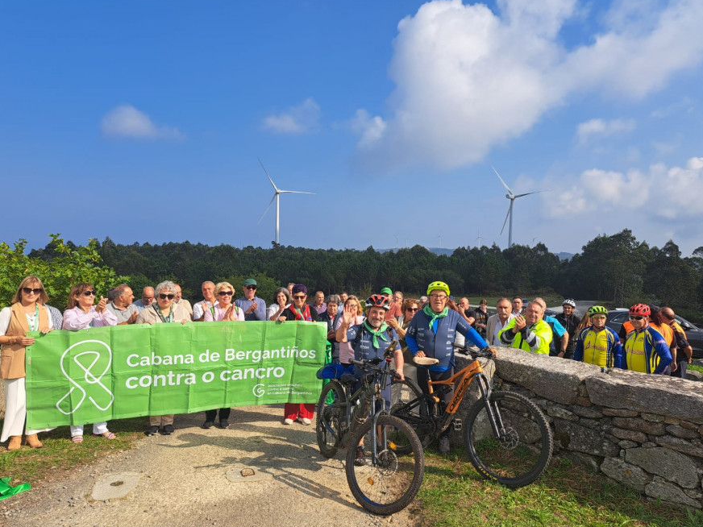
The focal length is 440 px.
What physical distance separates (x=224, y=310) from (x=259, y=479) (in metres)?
2.70

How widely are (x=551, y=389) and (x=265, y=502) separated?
3.05 m

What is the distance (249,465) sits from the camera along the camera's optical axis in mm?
4720

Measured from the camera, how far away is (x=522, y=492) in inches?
160

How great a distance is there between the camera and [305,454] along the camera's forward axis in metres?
5.06

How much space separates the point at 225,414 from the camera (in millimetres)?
6088

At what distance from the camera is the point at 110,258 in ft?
221

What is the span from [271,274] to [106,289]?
200 feet

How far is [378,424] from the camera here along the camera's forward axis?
12.9 ft

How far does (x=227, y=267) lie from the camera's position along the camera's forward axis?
226ft

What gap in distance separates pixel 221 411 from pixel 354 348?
8.03 ft

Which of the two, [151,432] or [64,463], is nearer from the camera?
[64,463]

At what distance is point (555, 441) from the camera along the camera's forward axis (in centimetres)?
458

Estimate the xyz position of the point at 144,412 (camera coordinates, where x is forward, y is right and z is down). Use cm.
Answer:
(555, -265, 191)

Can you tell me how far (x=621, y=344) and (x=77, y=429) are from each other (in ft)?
23.1

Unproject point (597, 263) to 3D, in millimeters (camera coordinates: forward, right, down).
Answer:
(59699, 33640, 91)

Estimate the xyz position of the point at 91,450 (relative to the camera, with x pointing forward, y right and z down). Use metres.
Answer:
(5.02, -3.02, 2.17)

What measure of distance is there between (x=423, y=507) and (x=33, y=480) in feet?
12.5

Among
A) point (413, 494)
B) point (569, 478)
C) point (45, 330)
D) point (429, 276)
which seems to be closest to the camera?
point (413, 494)

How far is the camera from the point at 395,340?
4540 millimetres

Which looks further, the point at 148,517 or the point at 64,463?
the point at 64,463

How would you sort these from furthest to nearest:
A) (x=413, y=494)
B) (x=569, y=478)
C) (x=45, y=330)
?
(x=45, y=330), (x=569, y=478), (x=413, y=494)

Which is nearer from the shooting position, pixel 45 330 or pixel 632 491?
pixel 632 491
